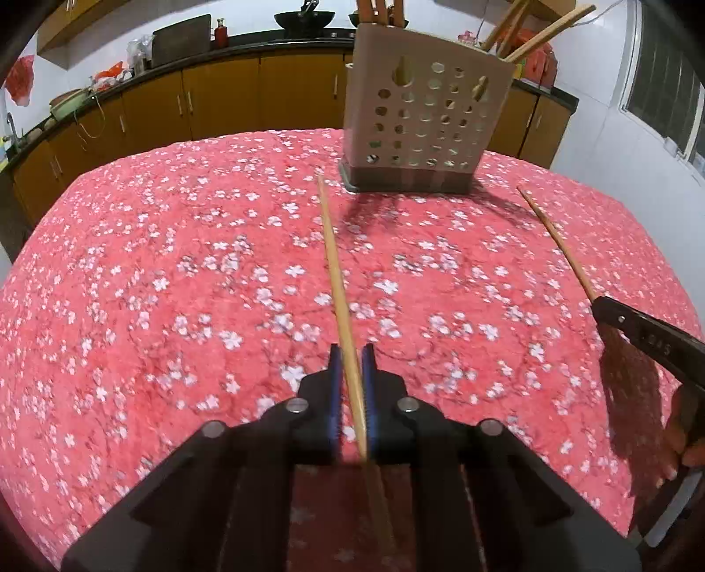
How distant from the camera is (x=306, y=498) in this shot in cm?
8.4

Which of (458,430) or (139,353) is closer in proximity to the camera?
(458,430)

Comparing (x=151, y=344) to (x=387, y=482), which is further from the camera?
(x=151, y=344)

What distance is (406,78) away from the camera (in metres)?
0.142

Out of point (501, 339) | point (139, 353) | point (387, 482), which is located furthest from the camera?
point (501, 339)

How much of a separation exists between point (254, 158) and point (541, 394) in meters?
0.313

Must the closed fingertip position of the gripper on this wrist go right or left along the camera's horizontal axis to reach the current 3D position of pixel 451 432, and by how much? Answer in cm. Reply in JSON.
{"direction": "right", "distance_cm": 2.9}

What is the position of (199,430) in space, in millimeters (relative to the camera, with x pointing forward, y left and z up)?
(62, 44, -42)

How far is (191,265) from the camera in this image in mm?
153

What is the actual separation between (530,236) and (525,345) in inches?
4.88

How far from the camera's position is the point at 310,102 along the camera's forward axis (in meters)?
1.018

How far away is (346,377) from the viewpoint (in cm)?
11.8

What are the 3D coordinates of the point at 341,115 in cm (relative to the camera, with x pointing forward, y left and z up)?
(109.7, 4.6, 81.0)

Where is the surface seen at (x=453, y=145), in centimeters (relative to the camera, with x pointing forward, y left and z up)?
(19.4, -8.5, 11.9)

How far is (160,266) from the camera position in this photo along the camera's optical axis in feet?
0.492

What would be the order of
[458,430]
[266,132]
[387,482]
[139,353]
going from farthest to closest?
[266,132] > [139,353] > [387,482] > [458,430]

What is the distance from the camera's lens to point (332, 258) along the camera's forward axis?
0.165m

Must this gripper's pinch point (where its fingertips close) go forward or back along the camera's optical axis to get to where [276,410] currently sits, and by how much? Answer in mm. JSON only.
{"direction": "back", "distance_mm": 55}

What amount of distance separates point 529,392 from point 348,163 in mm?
208

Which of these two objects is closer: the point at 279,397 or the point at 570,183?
the point at 279,397

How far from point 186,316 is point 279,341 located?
0.189 ft

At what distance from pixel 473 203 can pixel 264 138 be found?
0.247m

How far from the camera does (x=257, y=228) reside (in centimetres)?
17.9

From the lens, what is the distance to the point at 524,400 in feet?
0.378

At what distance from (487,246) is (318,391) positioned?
0.554 feet

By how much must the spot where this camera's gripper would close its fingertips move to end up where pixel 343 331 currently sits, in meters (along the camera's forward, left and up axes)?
(0.002, 0.004, 0.013)

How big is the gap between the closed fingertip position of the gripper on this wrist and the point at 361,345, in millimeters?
8
